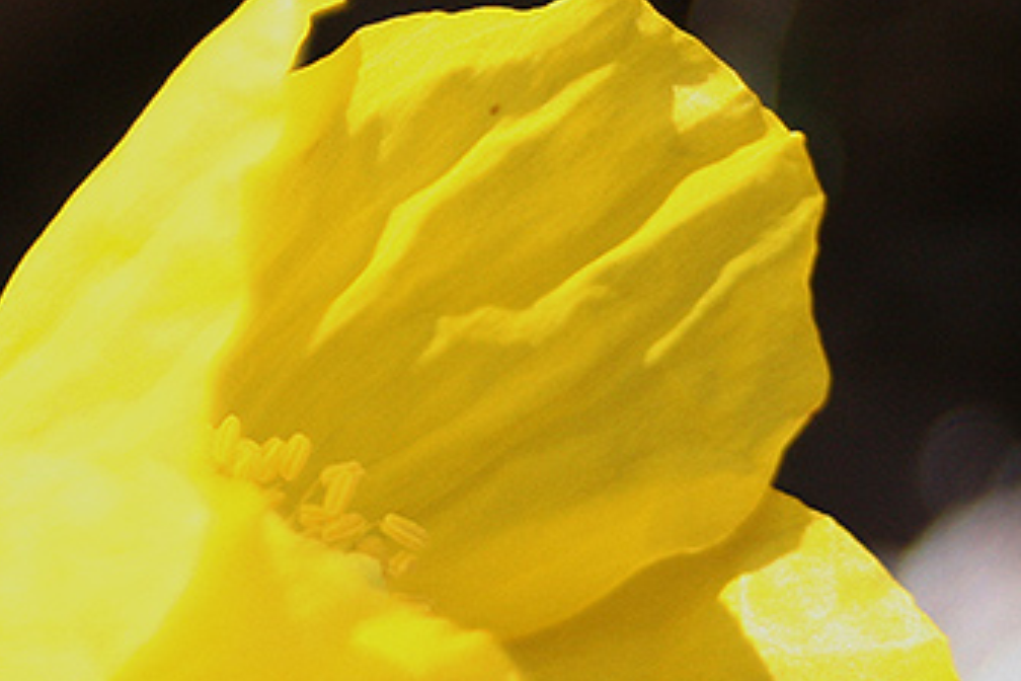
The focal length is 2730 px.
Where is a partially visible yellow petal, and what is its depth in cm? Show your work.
Pixel: (533, 296)
Endpoints: (472, 16), (600, 594)
Apparent size = sqrt((600 - 472)^2 + (594 - 16)^2) = 592 px
True size: about 2.3 cm
Depth = focal length * true size / apparent size = 2730 * 2.3 / 592 = 10.6 cm
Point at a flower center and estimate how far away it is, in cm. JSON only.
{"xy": [317, 497], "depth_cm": 10.7}
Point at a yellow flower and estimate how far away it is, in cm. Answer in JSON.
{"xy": [445, 573], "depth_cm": 10.7}
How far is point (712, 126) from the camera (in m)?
0.104
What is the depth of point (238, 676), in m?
0.088
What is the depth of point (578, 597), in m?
0.105
